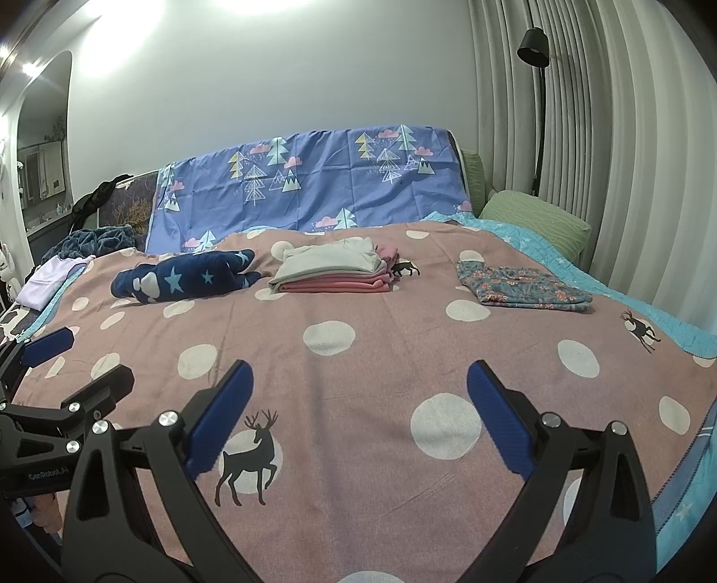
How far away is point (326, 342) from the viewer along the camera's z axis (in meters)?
0.351

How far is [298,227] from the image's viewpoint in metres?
1.078

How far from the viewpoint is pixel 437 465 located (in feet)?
0.647

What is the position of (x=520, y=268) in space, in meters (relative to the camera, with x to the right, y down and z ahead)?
(0.408, -0.039, 0.607)

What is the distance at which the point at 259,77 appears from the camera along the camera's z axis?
1.050m

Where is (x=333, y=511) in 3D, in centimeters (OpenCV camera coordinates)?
(-2.1, 18.7, 16.8)

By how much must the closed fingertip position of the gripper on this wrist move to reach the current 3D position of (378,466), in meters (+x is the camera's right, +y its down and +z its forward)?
(0.016, 0.125, 0.075)

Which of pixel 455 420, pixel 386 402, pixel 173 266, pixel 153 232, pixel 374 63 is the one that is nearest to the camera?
pixel 455 420

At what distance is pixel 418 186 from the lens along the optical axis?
112.2cm

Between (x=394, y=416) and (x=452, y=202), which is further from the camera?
(x=452, y=202)

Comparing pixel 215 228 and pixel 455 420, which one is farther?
pixel 215 228

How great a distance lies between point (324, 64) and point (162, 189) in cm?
102.6

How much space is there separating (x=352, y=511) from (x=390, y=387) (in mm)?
140

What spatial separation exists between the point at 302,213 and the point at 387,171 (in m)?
0.412

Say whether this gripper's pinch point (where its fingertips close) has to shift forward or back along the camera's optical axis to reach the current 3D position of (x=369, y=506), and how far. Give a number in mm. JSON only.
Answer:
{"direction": "forward", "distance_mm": 42}

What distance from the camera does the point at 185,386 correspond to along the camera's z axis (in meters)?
0.283

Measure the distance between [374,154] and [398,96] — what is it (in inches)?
17.13

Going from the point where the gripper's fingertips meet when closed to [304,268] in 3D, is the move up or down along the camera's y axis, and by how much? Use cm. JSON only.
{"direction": "up", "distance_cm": 6.5}

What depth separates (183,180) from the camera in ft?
3.446

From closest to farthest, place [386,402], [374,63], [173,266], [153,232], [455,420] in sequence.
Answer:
1. [455,420]
2. [386,402]
3. [173,266]
4. [153,232]
5. [374,63]

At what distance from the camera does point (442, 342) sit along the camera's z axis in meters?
0.325

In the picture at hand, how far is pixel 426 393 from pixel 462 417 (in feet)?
0.158

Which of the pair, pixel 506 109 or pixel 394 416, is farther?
pixel 506 109

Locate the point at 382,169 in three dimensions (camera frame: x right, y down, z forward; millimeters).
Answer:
(103, -499, 1129)

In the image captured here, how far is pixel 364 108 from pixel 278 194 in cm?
64.1

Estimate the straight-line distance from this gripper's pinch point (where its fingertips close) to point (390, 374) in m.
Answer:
0.181

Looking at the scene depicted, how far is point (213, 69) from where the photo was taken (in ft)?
3.199
